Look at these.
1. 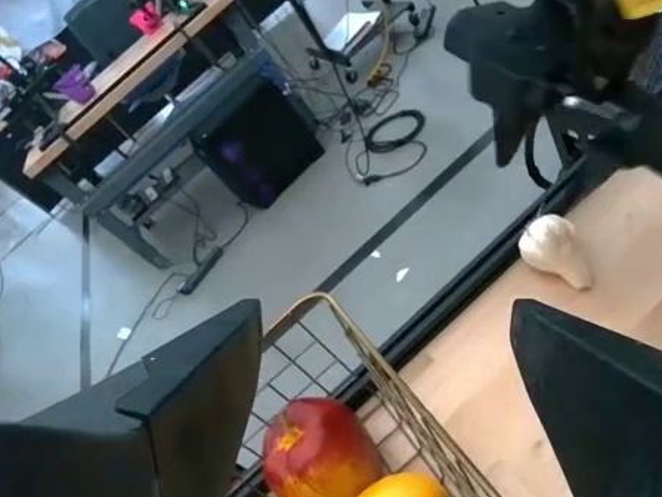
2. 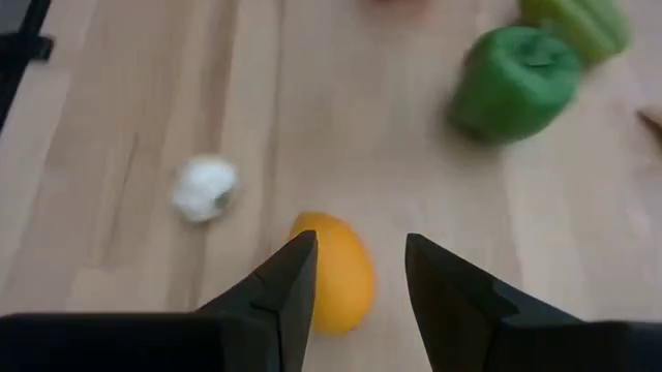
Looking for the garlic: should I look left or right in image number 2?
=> left
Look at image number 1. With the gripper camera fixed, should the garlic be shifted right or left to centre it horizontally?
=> left
